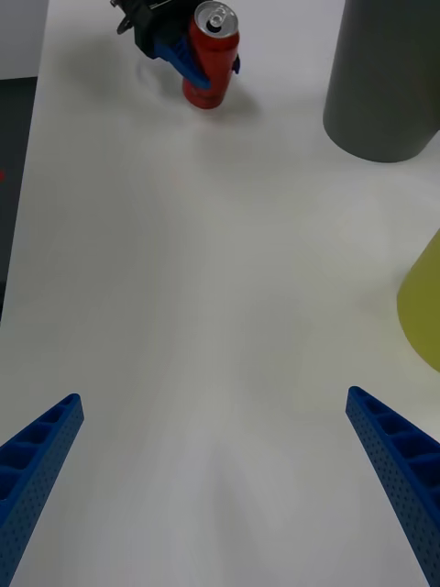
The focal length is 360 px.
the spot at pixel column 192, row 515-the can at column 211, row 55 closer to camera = the spot at pixel column 192, row 515
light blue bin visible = no
